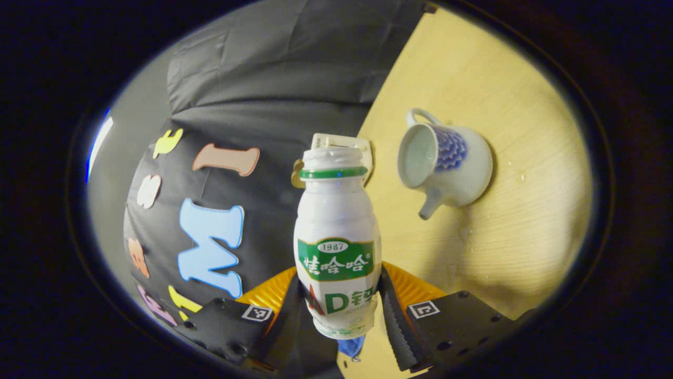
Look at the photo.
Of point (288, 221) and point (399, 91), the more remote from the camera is point (288, 221).
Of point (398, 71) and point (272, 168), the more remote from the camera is point (272, 168).
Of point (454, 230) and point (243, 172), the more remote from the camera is point (243, 172).
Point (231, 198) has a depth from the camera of 49 centimeters.
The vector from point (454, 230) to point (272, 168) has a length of 59 centimeters.
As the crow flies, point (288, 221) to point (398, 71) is 58 centimeters.
